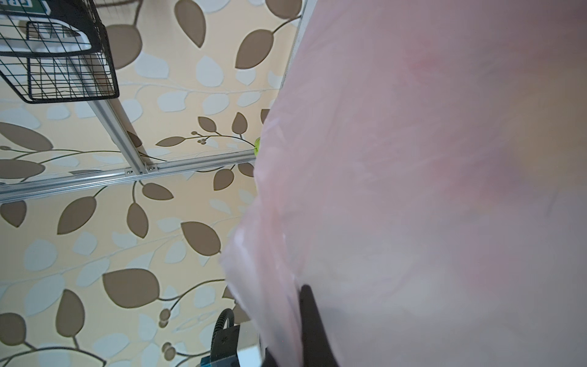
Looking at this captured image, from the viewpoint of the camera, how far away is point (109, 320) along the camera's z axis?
53.7 centimetres

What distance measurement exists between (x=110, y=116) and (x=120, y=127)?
38mm

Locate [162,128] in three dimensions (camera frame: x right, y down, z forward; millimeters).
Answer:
(-389, -134, 578)

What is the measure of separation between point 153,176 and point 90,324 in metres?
0.40

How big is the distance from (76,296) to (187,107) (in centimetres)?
54.5

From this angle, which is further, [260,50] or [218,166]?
[218,166]

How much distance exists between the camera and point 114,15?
339 mm

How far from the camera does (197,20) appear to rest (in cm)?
39.0

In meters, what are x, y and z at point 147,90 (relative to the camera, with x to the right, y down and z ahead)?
(-0.351, -0.190, 0.469)

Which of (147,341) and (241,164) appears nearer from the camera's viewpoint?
(147,341)

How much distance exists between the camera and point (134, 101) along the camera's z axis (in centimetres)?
47.8

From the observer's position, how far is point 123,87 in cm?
44.2

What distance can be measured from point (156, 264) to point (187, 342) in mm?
226

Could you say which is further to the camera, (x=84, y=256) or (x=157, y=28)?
(x=84, y=256)

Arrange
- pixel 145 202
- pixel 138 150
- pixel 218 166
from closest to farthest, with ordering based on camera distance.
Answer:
pixel 138 150
pixel 145 202
pixel 218 166

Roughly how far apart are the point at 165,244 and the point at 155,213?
102mm

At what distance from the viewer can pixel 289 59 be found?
532 millimetres

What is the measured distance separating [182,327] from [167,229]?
27.4cm

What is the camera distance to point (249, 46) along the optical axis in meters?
0.47

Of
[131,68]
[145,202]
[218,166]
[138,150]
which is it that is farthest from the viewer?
[218,166]

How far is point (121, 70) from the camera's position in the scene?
0.41m

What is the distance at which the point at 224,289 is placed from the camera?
65.0 centimetres

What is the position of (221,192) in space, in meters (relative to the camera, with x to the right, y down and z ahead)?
(-0.294, 0.047, 0.773)
